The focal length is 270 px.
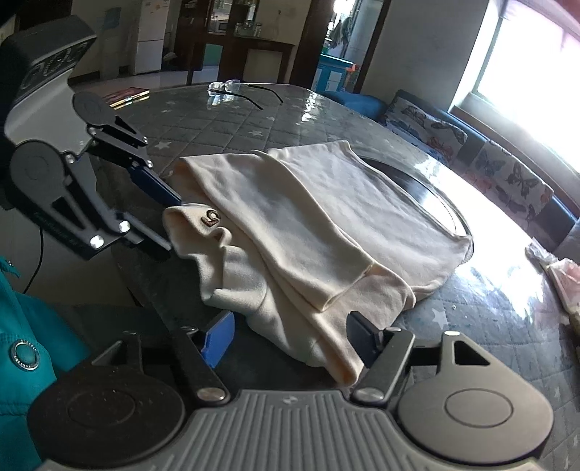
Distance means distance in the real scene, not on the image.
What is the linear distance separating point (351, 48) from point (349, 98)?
2.88m

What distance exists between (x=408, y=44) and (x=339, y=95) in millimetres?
914

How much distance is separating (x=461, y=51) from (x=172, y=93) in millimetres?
2020

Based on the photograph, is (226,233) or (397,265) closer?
(226,233)

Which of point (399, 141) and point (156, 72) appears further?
point (156, 72)

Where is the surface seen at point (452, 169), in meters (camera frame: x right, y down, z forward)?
(1.121, -0.572, 1.559)

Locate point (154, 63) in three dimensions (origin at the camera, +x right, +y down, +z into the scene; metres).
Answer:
(-2.184, -3.019, 3.122)

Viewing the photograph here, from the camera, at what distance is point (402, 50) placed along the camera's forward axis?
1556mm

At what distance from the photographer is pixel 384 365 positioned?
0.224 ft

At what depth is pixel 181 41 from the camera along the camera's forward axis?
125.61 inches

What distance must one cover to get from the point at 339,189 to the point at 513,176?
5.552 ft

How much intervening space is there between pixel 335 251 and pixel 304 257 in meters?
0.03

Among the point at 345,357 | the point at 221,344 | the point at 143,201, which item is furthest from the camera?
the point at 143,201

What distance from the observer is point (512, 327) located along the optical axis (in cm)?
24.0

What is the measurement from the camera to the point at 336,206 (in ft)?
1.00

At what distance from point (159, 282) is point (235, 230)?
0.08 metres

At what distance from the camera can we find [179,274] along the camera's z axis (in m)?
0.20

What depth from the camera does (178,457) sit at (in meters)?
0.04

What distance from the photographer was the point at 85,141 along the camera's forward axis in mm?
140

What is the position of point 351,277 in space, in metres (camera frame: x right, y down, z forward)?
(0.049, 0.021, 0.214)

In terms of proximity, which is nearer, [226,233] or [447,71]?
[226,233]

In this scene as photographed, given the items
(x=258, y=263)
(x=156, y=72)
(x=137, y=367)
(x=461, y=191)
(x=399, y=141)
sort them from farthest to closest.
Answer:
(x=156, y=72) → (x=399, y=141) → (x=461, y=191) → (x=258, y=263) → (x=137, y=367)

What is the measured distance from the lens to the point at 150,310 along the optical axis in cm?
17.5
